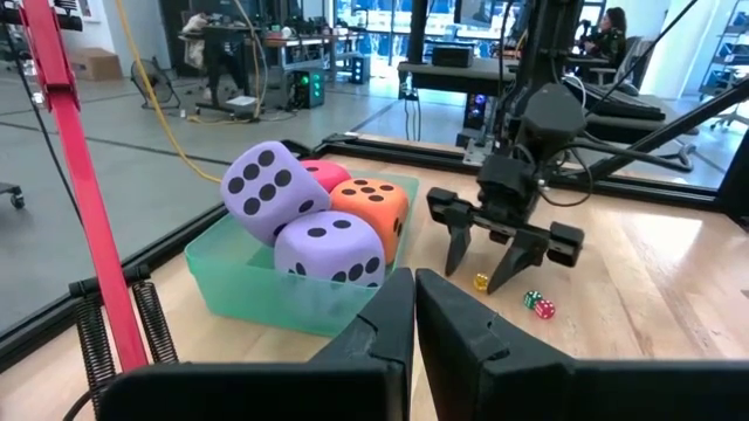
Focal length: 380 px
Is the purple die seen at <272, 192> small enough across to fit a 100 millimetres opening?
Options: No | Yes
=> Yes
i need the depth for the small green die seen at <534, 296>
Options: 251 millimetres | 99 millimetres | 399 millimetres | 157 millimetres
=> 399 millimetres
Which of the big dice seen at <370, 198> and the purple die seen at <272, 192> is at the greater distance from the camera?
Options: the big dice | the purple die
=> the big dice
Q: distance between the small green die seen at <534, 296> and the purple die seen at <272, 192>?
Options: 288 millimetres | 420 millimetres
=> 288 millimetres
